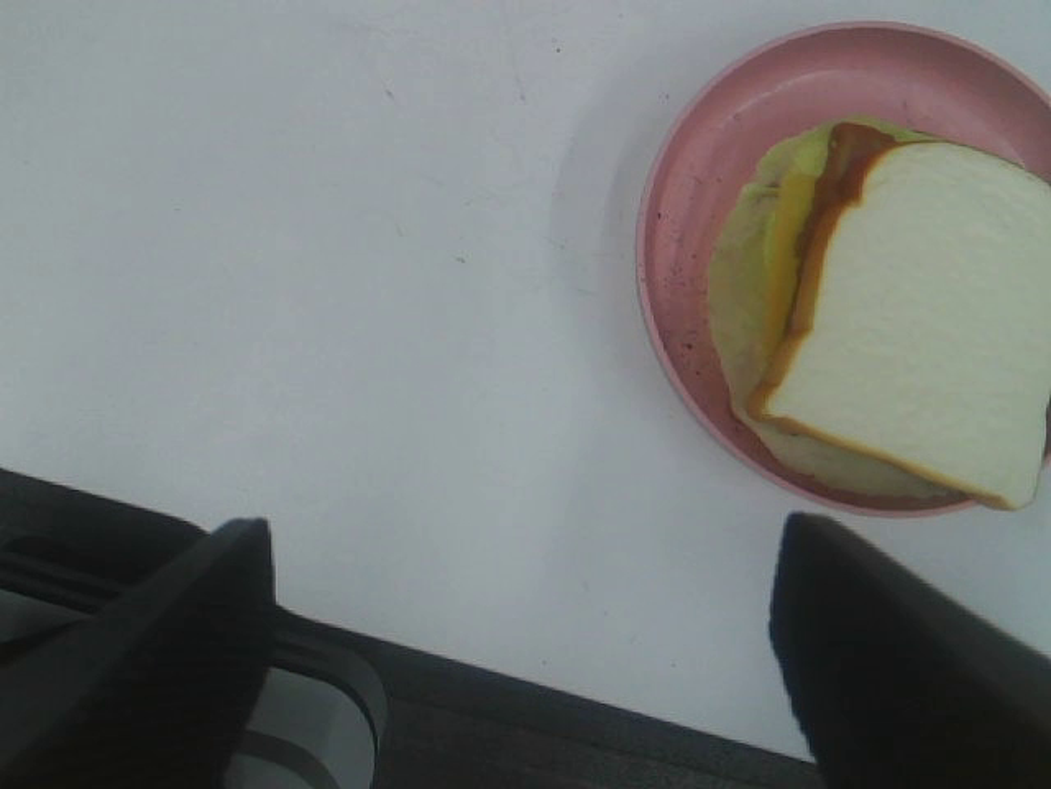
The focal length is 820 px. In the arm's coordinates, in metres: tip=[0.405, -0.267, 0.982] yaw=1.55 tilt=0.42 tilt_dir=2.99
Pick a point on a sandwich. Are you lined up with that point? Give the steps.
Sandwich: pixel (895, 329)
Spot straight below the gripper: (481, 465)
Error right in the image ≈ 0.159 m
Error up in the image ≈ 0.056 m
Image right, in the arm's axes = (cos(yaw), sin(yaw)) = (cos(1.55), sin(1.55)) = (0.021, 1.000)
Image up, in the arm's axes = (-sin(yaw), cos(yaw)) = (-1.000, 0.021)
Move = error right × image right + error up × image up = 0.159 × (0.021, 1.000) + 0.056 × (-1.000, 0.021) = (-0.053, 0.160) m
Goal = tip + move = (0.405, -0.267) + (-0.053, 0.160) = (0.352, -0.107) m
Length of the move = √((-0.053)² + 0.160²) = 0.169 m
Lined up (within 0.02 m)? 0.169 ≥ 0.02, so no
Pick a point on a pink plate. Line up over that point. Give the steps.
Pink plate: pixel (690, 183)
Spot straight below the gripper: (481, 465)
Error right in the image ≈ 0.092 m
Error up in the image ≈ 0.125 m
Image right, in the arm's axes = (cos(yaw), sin(yaw)) = (cos(1.55), sin(1.55)) = (0.021, 1.000)
Image up, in the arm's axes = (-sin(yaw), cos(yaw)) = (-1.000, 0.021)
Move = error right × image right + error up × image up = 0.092 × (0.021, 1.000) + 0.125 × (-1.000, 0.021) = (-0.123, 0.095) m
Goal = tip + move = (0.405, -0.267) + (-0.123, 0.095) = (0.282, -0.172) m
Length of the move = √((-0.123)² + 0.095²) = 0.155 m
Lined up to begin with (within 0.02 m)? 0.155 ≥ 0.02, so no
